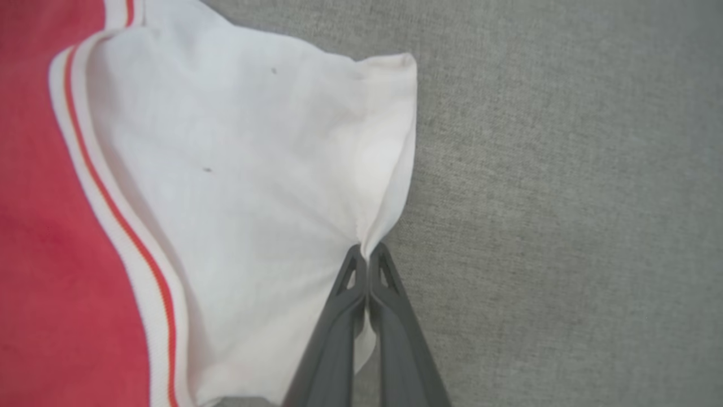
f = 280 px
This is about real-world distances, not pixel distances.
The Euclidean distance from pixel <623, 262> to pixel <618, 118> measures 6.6 centimeters.
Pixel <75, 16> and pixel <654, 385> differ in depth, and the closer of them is pixel <75, 16>.
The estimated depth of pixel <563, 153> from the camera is 12.0 centimeters.
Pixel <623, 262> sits 12.0 centimeters from the camera.
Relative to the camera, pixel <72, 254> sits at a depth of 9.5 centimeters.
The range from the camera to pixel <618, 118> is 12.6 centimeters.
